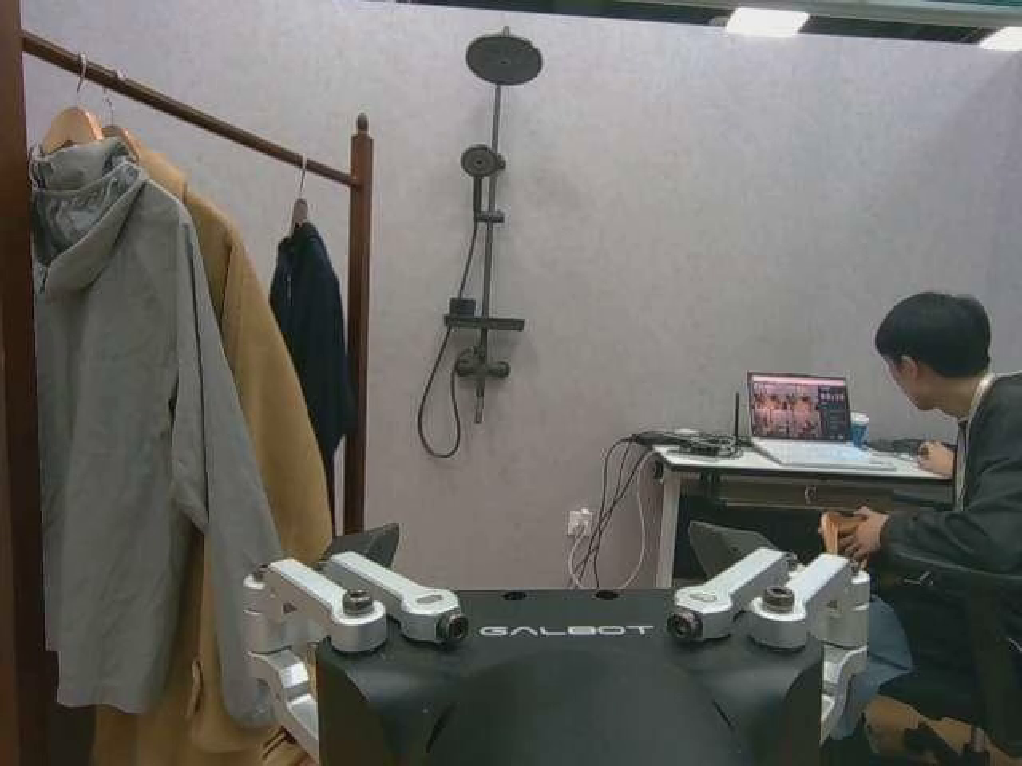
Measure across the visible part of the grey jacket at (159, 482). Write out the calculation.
Physical size ≈ 59.2 cm
Edge pixels: (148, 178), (166, 670)
Size in pixels = sqrt((166 - 148)^2 + (670 - 178)^2) = 492 px
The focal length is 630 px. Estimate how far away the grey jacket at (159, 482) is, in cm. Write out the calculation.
Depth = focal length * physical size / size in pixels = 630 * 59.2 / 492 = 75.8 cm
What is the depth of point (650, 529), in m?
2.308
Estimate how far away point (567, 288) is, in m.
2.260
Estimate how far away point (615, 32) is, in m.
2.150
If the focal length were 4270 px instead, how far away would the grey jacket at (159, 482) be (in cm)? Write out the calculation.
Depth = focal length * physical size / size in pixels = 4270 * 59.2 / 492 = 513.8 cm
